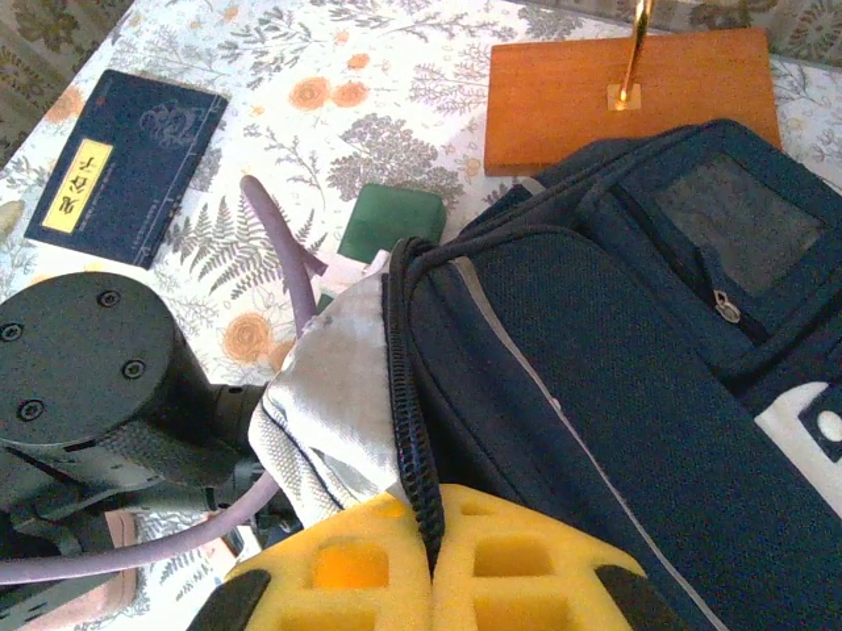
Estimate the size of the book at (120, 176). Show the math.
Real size ≈ 18.2 cm
Edges: (85, 251), (166, 82)
Size in pixels = √((166 − 85)² + (251 − 82)²) = 187 px
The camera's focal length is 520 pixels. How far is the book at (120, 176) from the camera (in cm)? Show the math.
Distance = focal length × real size ÷ size in pixels = 520 × 18.2 ÷ 187 = 50.6 cm
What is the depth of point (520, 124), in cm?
40.7
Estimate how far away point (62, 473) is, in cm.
15.6
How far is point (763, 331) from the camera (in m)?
0.28
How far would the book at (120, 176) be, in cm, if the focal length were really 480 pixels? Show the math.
Distance = focal length × real size ÷ size in pixels = 480 × 18.2 ÷ 187 = 46.7 cm
